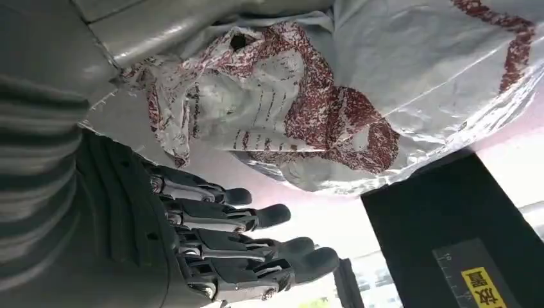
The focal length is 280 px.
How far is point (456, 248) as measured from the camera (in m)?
0.305

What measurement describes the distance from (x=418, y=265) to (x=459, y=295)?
0.045 m

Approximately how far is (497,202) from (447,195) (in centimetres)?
4.8

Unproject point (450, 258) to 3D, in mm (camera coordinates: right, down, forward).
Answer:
(196, 114, 304)

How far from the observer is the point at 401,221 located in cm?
34.7

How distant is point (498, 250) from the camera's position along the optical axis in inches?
11.29

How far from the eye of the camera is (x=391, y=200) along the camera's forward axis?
36.5cm

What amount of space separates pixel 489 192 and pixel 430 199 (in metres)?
0.061

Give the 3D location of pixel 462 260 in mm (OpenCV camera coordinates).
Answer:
(206, 114, 298)

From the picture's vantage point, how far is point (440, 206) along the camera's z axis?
33.2 centimetres

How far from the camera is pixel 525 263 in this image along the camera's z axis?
272mm

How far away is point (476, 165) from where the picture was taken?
33.2cm

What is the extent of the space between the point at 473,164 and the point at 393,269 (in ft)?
0.525

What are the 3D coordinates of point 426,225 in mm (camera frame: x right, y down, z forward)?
(185, 84, 330)

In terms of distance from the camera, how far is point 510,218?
294mm

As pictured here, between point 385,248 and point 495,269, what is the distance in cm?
10.7

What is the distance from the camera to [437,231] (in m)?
0.322
